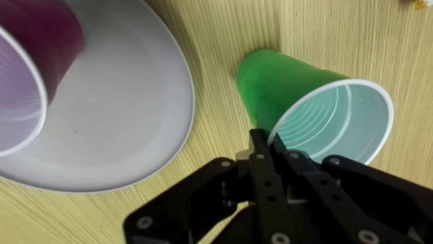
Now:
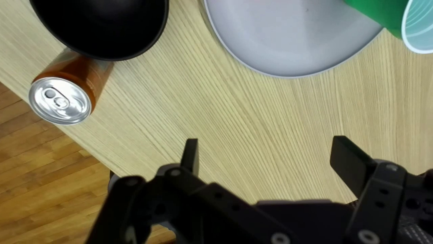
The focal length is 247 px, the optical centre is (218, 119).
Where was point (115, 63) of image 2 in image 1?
out of view
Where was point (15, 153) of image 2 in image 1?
out of view
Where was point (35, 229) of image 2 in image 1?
out of view
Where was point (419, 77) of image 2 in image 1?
hidden
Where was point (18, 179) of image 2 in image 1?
out of view
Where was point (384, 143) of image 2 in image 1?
out of view
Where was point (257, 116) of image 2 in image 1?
[51, 217]
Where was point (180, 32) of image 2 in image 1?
out of view
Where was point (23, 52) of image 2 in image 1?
out of view
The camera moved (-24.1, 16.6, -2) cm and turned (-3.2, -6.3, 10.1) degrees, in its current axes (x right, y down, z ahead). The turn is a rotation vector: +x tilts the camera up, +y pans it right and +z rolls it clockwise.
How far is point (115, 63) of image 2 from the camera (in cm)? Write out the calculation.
Same point in image 1: out of view, so can't triangulate
Depth ≈ 32.7 cm
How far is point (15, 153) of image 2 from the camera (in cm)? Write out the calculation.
Same point in image 1: out of view, so can't triangulate
Depth ≈ 125.6 cm
